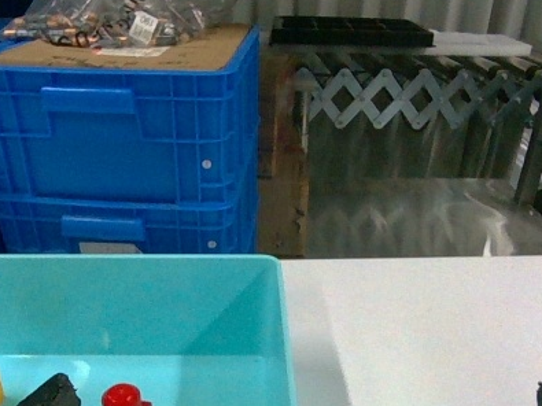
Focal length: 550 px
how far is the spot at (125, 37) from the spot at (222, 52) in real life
15.0 cm
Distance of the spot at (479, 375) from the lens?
47.8 cm
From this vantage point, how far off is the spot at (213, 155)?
65.1 cm
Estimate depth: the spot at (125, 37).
81.0 cm
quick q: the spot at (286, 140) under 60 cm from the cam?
Nope
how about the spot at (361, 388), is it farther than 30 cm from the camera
Yep
